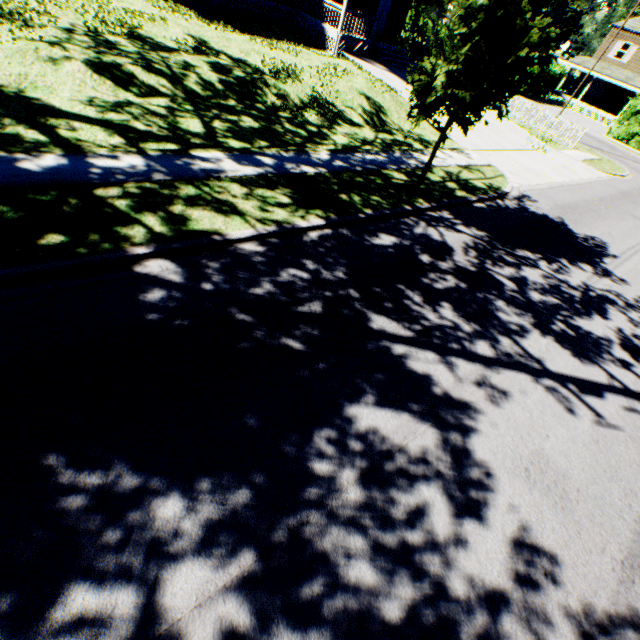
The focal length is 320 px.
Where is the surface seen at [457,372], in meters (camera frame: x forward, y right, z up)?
(5.15, 2.21, -0.84)

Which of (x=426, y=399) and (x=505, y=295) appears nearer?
(x=426, y=399)

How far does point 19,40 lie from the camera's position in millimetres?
8031

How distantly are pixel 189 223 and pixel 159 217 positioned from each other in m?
0.50

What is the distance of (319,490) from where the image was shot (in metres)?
3.45

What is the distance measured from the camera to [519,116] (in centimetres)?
2497

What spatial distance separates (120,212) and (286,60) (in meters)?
12.4

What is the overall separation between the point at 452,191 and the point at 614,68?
157 feet

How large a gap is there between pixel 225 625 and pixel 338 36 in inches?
939

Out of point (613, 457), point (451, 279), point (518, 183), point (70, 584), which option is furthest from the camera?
point (518, 183)

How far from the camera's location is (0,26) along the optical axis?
327 inches

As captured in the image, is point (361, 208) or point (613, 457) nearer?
point (613, 457)

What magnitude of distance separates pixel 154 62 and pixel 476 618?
1420 cm

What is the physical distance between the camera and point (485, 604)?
3.14 metres

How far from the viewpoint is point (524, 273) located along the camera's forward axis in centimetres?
800

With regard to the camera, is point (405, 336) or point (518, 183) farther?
point (518, 183)

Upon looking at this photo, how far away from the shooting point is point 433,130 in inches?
600

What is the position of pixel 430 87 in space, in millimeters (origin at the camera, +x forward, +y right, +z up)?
(7250, 2504, 5268)

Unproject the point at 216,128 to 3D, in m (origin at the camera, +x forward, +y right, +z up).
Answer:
(8.93, -2.89, 5.34)

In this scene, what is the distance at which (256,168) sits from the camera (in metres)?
7.83

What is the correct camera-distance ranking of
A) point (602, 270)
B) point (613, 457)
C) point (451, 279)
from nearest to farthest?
point (613, 457) < point (451, 279) < point (602, 270)

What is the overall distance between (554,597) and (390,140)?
532 inches

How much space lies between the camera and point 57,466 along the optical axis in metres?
3.01
